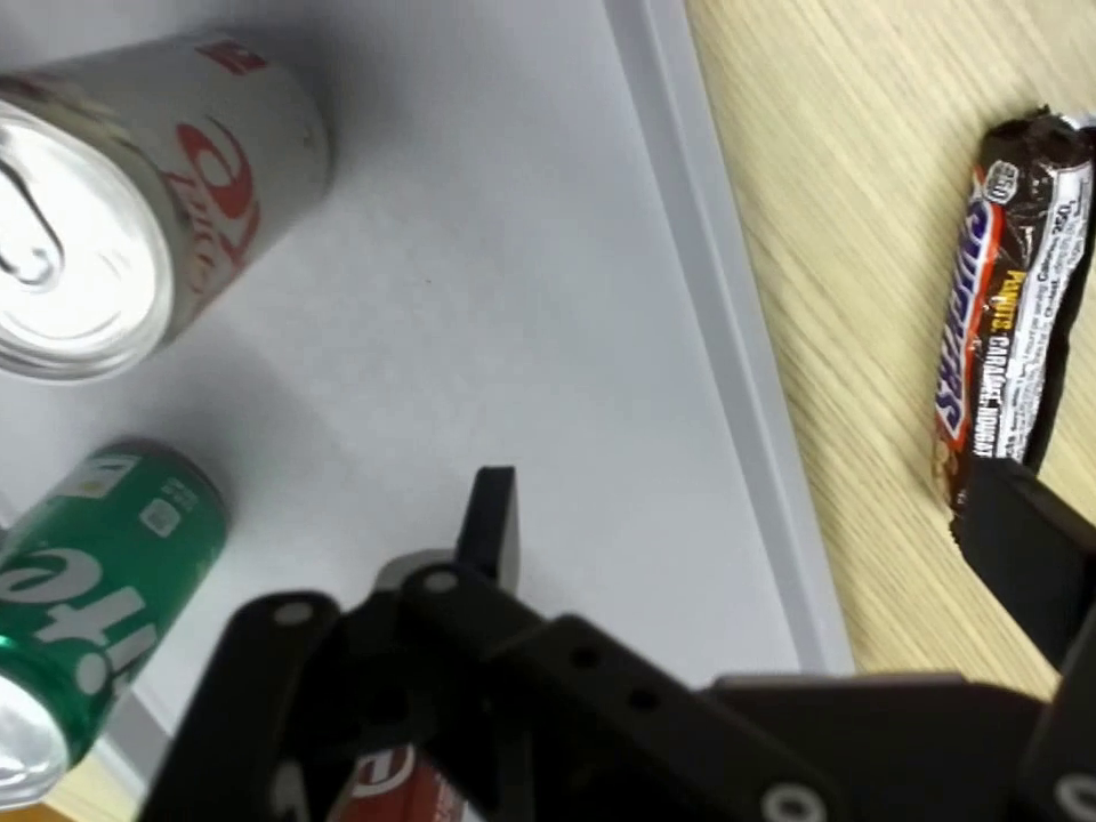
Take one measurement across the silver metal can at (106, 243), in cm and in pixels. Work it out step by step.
Real span ≈ 5.9 cm
Edges: (68, 62), (132, 364)
Apparent span = √((132 − 68)² + (364 − 62)²) = 309 px
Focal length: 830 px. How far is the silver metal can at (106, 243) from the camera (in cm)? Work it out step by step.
Distance = focal length × real span ÷ apparent span = 830 × 5.9 ÷ 309 = 15.8 cm
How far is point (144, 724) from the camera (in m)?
0.350
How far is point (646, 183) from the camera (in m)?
0.248
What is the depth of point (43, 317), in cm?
15.8
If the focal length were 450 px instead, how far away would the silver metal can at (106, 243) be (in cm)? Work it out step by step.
Distance = focal length × real span ÷ apparent span = 450 × 5.9 ÷ 309 = 8.6 cm
